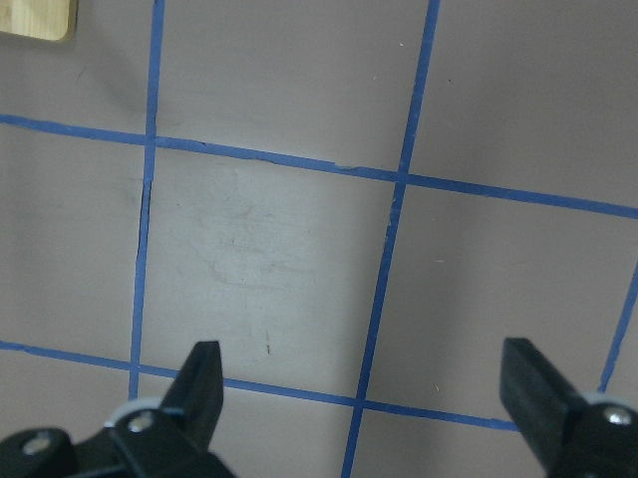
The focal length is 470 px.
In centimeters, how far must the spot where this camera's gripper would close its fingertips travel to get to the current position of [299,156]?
29.9

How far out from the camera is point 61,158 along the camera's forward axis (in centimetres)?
44.3

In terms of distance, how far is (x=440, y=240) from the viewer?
44.4 cm

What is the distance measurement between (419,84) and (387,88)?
0.028m

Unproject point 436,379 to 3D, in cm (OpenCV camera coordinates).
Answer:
(11.1, 14.6, 47.5)

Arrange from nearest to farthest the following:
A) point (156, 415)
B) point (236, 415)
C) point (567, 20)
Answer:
point (156, 415)
point (567, 20)
point (236, 415)

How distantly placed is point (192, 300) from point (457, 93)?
0.320 m

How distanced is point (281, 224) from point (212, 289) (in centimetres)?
9.7

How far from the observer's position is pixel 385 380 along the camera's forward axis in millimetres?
478

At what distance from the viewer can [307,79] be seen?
418mm

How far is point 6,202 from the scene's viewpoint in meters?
0.454

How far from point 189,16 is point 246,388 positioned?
14.32 inches

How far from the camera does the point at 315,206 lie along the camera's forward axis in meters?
0.442

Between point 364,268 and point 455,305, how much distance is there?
9.6 centimetres

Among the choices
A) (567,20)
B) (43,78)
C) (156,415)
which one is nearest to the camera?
(156,415)

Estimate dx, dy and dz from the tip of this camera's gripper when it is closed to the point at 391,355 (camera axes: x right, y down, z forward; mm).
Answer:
(53, 80, 312)

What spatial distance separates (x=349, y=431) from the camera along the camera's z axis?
49.3cm

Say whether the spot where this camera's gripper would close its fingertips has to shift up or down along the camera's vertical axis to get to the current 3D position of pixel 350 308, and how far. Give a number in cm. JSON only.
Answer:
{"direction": "down", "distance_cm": 3.2}

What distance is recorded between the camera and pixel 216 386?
137 millimetres

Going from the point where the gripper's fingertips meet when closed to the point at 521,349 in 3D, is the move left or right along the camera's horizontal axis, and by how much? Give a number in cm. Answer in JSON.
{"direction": "right", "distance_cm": 4.4}

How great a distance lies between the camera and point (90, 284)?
1.540ft

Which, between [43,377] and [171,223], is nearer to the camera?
[171,223]

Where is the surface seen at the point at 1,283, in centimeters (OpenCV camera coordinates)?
(-33.2, 4.7, 47.3)

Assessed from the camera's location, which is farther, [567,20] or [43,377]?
[43,377]

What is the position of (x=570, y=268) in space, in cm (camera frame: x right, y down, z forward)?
(23.2, 3.0, 44.4)

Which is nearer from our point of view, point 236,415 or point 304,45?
point 304,45

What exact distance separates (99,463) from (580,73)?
45.3 centimetres
